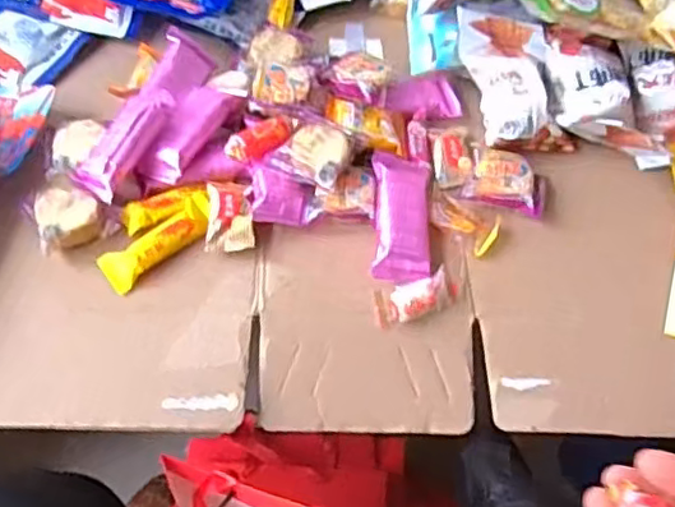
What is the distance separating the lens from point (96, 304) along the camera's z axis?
0.461 metres

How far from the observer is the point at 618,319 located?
0.487 meters

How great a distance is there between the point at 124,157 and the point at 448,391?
0.261 meters

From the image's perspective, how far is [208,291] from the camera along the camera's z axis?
0.469 m

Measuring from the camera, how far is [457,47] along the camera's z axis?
567 millimetres

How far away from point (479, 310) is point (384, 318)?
0.208 feet

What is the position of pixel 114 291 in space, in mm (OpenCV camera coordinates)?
(-142, 24, 461)

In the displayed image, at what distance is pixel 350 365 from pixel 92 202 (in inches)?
7.91

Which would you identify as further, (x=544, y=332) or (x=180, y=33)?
(x=180, y=33)

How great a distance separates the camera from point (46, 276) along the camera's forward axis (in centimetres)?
46.8

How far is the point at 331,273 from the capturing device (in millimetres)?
483

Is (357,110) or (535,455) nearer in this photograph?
(535,455)

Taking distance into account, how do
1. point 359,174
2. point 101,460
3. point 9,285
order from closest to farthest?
point 9,285 → point 359,174 → point 101,460

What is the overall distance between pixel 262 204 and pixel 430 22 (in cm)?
22.3

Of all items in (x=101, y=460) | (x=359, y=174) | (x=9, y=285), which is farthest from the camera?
(x=101, y=460)

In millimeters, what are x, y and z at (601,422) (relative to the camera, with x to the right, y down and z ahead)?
(162, 103, 455)

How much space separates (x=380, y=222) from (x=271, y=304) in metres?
0.091

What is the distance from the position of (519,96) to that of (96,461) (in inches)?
18.75

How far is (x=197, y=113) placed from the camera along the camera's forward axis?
50.9 cm

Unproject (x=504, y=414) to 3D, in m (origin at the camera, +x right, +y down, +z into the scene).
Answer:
(0.102, 0.098, 0.451)

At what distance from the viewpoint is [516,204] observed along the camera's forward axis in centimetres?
51.0

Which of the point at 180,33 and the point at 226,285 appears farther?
the point at 180,33

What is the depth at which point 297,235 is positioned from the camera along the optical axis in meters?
0.495
